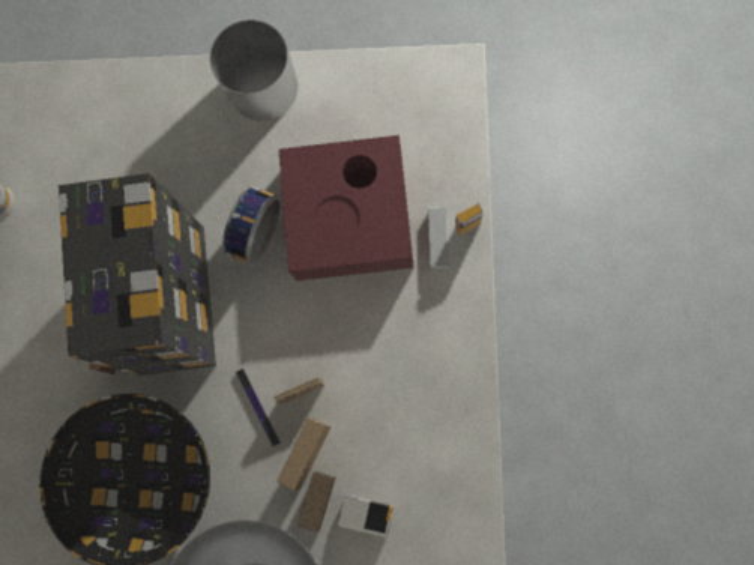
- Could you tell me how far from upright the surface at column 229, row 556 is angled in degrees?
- 53 degrees
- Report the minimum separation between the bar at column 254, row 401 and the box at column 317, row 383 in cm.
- 2.1 cm
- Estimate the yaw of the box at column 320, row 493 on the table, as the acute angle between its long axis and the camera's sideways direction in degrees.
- 74 degrees
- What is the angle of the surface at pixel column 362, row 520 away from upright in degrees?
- 90 degrees
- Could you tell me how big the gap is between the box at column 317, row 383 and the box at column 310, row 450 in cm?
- 3.0 cm
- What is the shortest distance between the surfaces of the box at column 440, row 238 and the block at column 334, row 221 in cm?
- 1.9 cm
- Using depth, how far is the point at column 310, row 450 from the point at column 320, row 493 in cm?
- 5.3 cm
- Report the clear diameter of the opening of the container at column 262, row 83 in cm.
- 8.7 cm
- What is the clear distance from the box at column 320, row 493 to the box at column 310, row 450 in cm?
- 0.7 cm
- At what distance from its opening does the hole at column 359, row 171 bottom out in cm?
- 4.8 cm
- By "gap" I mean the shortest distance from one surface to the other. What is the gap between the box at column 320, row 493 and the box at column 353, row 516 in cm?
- 1.7 cm
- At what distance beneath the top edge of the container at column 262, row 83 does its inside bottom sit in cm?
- 8.9 cm
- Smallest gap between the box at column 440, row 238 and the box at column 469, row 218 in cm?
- 1.0 cm
